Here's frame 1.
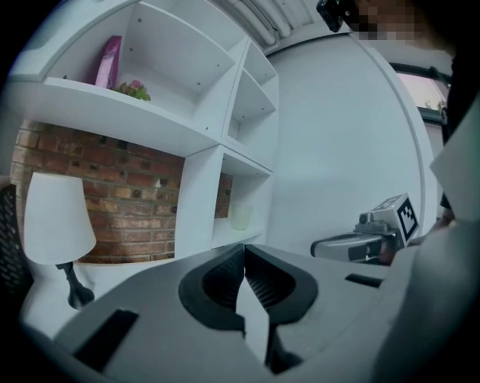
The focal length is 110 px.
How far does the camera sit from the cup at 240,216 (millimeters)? 398 millimeters
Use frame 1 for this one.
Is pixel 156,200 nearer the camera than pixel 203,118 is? no
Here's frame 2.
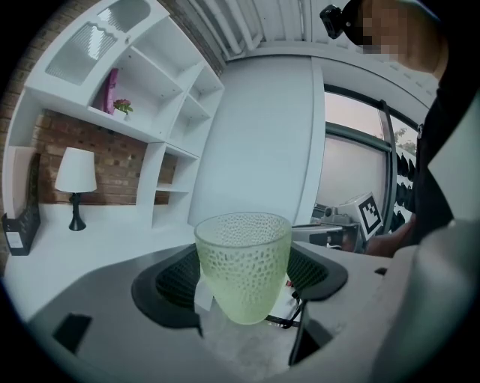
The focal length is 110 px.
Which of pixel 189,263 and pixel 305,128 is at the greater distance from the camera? pixel 305,128
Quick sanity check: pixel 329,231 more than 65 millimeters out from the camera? yes
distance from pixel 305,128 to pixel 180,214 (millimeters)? 1115 millimeters
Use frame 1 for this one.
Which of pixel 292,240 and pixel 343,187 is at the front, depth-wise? pixel 343,187
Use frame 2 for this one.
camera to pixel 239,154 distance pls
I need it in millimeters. 836 millimeters
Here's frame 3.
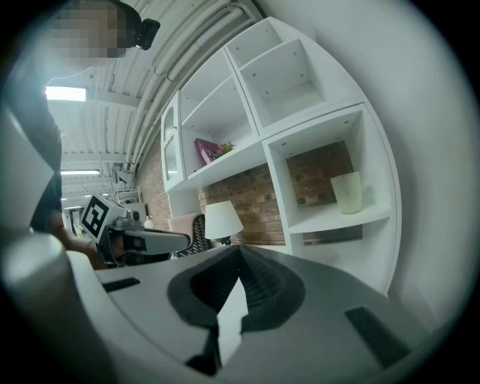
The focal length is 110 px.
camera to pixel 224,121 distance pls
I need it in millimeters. 603 millimeters
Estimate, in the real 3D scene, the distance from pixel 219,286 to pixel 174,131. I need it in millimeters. 721 millimeters
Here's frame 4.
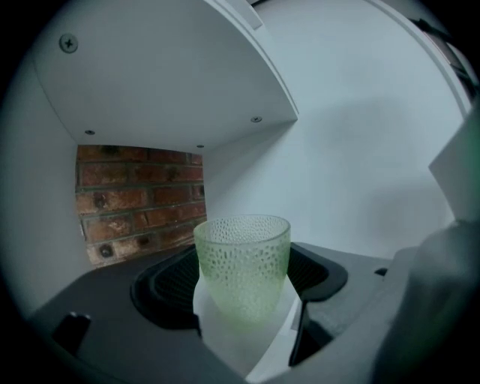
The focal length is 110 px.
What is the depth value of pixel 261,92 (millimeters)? 85 millimeters
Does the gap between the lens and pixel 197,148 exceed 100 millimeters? yes
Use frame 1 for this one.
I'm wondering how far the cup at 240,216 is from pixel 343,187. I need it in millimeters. 469 millimeters
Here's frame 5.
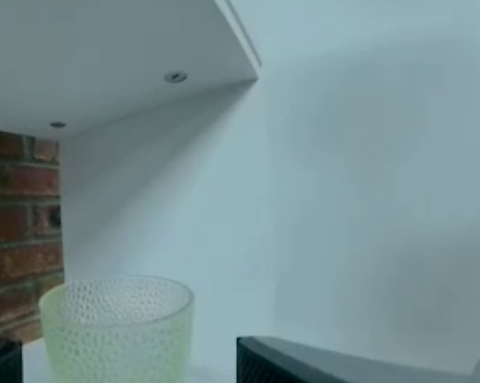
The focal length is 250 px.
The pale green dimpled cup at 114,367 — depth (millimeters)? 75 millimeters
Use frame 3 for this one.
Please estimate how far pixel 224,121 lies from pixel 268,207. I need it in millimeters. 566 millimeters
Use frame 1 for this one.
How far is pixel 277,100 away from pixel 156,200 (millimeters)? 748 millimeters
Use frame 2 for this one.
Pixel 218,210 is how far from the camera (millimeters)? 859 millimeters
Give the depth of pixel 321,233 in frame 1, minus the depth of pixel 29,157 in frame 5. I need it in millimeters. 163 millimeters
